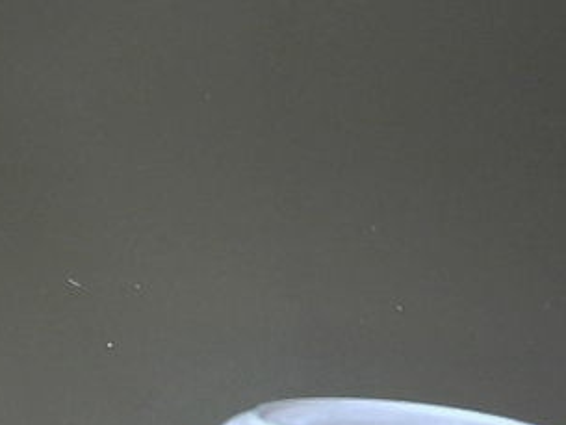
Prompt: For this image, determine the depth of pixel (23, 0). [cm]
Response: 37.0

Prompt: How far away does pixel (258, 253) sit from the point where this was shot? [cm]
Response: 37.3

Prompt: Camera distance of pixel (537, 292)? [cm]
Response: 32.7

Prompt: Pixel (379, 188) is how far from the camera? [cm]
Response: 33.7

Prompt: What's the camera depth reading for pixel (407, 236)? [cm]
Response: 34.1

Prompt: What's the distance to pixel (295, 414) from the camera position? [cm]
Response: 16.9

Prompt: How far from the camera would you say pixel (175, 6) is? [cm]
Response: 34.1

